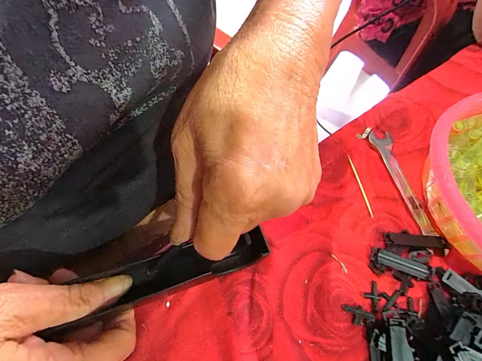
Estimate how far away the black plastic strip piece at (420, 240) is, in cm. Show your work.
Edges: (383, 237), (447, 242)
Actual size ≈ 5.1 cm
Size in the image = sqrt((447 - 383)^2 + (242 - 237)^2) = 64 px
Focal length ≈ 250 px
Distance = focal length * actual size / size in the image = 250 * 5.1 / 64 = 19.9 cm
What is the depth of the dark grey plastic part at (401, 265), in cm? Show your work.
Edges: (371, 255), (430, 277)
Actual size ≈ 4.8 cm
Size in the image = sqrt((430 - 371)^2 + (277 - 255)^2) = 63 px
Distance = focal length * actual size / size in the image = 250 * 4.8 / 63 = 19.0 cm
